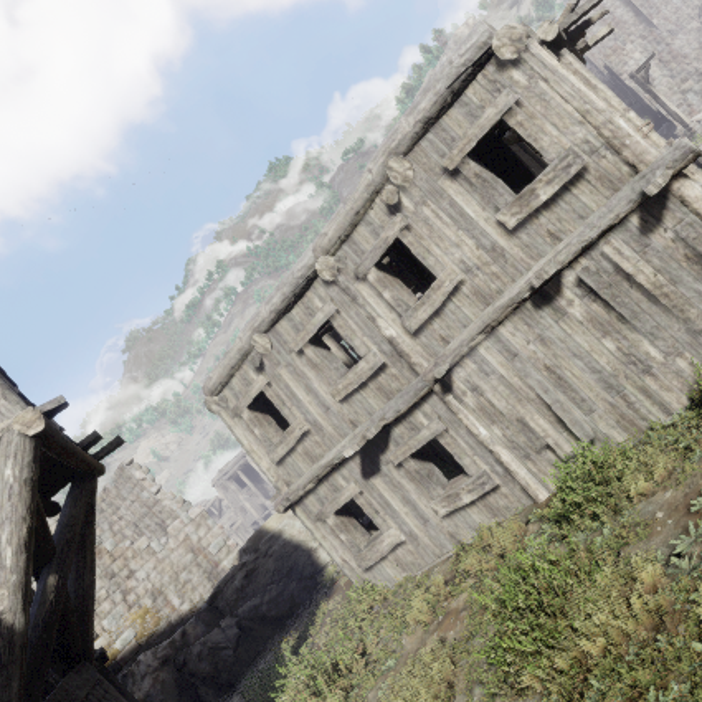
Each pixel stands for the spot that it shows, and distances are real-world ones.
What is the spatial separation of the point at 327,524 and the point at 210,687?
7327 mm

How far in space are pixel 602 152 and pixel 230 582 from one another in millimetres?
16696

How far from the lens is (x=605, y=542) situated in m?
6.08

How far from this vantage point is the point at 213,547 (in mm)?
23219

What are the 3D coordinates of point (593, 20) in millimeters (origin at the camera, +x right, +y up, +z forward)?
(4491, 6108, 8872)

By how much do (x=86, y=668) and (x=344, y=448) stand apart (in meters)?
5.57

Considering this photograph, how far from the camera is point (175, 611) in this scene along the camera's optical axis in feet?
70.0

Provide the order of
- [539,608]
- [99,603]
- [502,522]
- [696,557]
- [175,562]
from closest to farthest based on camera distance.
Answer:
[696,557] < [539,608] < [502,522] < [99,603] < [175,562]

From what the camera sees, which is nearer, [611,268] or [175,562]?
[611,268]

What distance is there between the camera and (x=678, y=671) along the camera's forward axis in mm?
4313

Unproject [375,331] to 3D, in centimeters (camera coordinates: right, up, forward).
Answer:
(46, 39, 906)

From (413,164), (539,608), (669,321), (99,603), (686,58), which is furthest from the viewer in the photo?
(686,58)

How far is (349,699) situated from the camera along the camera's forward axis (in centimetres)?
858

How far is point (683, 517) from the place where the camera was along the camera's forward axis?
18.4ft

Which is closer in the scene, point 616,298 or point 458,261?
point 616,298

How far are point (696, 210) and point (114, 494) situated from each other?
27.0 m

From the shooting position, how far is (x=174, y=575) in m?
22.0

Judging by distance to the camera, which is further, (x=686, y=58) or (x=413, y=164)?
(x=686, y=58)

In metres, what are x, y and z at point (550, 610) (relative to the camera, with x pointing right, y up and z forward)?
(2.11, -2.66, 5.69)

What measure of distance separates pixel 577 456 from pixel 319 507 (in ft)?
18.3

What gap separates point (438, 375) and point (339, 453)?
2.91 m

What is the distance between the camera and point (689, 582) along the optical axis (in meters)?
4.86

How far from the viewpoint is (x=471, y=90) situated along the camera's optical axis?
270 inches
